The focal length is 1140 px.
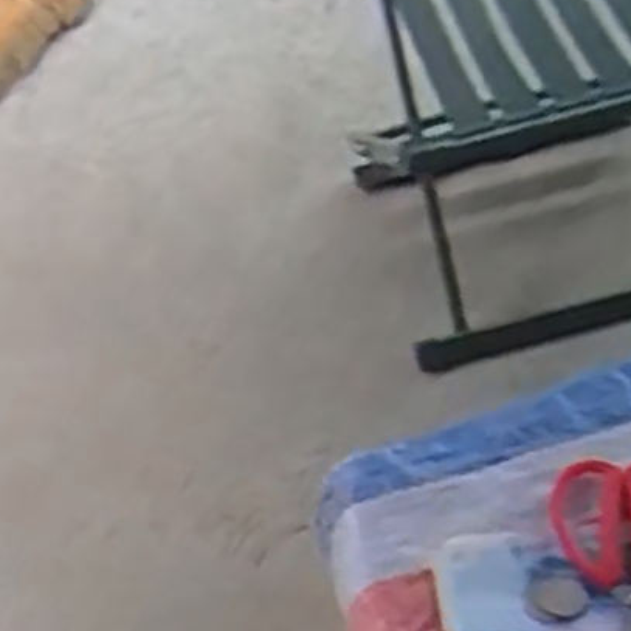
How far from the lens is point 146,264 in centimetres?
147.1

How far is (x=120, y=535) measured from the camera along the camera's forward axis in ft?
3.97

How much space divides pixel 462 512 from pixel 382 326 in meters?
0.69

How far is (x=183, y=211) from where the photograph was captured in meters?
1.49

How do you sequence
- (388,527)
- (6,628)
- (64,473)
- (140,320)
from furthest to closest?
(140,320) → (64,473) → (6,628) → (388,527)

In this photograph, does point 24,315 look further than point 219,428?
Yes

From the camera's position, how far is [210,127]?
150.2cm

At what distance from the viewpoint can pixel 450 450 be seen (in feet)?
2.20

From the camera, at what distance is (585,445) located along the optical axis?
2.163 feet

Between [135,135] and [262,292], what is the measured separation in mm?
327

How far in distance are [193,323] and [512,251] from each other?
394mm

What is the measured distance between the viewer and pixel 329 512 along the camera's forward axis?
678 millimetres

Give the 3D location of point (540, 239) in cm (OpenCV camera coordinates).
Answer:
(26.8, -9.0, 136.5)

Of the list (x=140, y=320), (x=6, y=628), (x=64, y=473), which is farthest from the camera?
(x=140, y=320)

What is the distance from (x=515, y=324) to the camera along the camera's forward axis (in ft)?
4.33

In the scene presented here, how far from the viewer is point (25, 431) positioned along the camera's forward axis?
4.420ft

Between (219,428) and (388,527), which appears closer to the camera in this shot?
(388,527)

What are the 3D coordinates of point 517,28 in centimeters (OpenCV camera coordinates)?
(20.0, -28.3, 115.7)

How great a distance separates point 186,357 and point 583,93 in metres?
0.54

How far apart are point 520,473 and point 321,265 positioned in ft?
2.54

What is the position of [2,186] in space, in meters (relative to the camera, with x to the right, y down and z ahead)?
(-0.444, -0.181, 1.630)

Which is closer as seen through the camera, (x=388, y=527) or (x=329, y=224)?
(x=388, y=527)

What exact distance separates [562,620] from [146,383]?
0.84 meters
